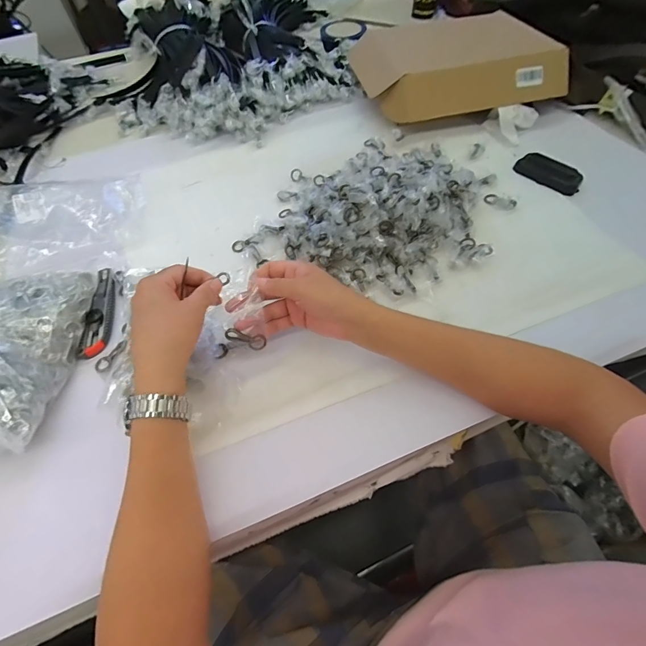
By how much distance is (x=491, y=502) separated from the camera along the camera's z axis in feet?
1.684

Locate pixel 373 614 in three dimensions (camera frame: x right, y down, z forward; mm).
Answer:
(65, 375, 464)

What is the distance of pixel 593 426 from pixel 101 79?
120.0cm

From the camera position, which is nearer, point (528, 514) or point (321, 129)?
point (528, 514)

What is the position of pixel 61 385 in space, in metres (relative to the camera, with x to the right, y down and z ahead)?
(-0.322, 0.077, 0.445)

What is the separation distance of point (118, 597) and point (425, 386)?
34.3cm

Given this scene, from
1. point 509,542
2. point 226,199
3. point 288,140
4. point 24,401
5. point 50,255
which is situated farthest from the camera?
point 288,140

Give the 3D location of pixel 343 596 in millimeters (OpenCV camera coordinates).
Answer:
(30, 396, 523)

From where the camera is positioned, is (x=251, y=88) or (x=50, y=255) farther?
(x=251, y=88)

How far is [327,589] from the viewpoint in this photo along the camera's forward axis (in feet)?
1.728

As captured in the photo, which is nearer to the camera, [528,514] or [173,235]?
[528,514]

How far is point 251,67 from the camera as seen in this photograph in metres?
0.713

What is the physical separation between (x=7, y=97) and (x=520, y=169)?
1.036 metres

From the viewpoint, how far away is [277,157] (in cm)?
69.6

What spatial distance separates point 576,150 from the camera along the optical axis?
2.613ft

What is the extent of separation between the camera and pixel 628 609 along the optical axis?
0.746ft

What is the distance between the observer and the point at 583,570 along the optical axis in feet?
0.906

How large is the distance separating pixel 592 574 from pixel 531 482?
0.982 feet

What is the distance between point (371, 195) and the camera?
19.32 inches

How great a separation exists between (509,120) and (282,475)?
29.13 inches

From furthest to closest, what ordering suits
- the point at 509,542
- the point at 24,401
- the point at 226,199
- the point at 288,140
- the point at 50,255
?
the point at 288,140 > the point at 226,199 > the point at 50,255 > the point at 509,542 > the point at 24,401

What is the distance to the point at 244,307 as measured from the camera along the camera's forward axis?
42.7 centimetres

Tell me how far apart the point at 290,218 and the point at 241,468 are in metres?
0.347
